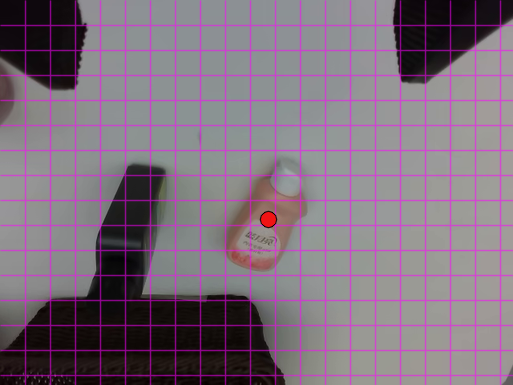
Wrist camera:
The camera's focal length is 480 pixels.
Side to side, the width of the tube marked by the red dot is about 49 millimeters.
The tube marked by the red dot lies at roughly 427 millimeters from the camera.
